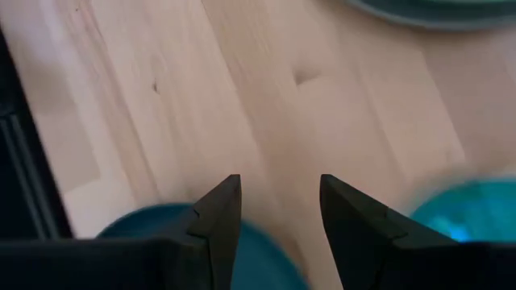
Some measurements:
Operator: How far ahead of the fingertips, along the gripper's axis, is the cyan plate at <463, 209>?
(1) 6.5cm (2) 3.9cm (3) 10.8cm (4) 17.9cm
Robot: (1) 6.5cm
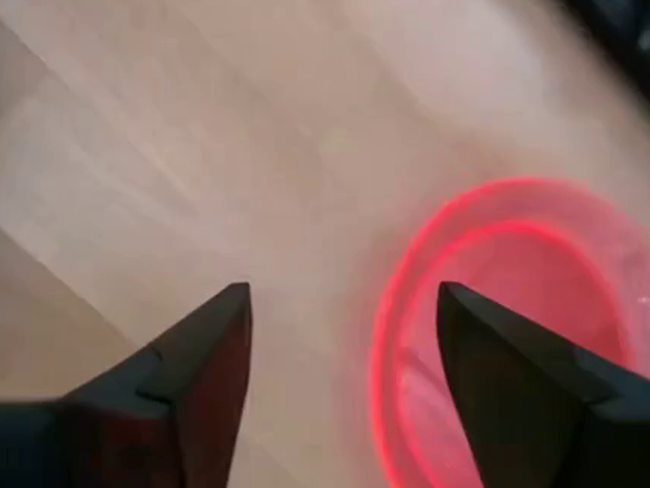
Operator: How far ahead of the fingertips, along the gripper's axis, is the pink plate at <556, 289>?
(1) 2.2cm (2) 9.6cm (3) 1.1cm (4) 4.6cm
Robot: (2) 9.6cm
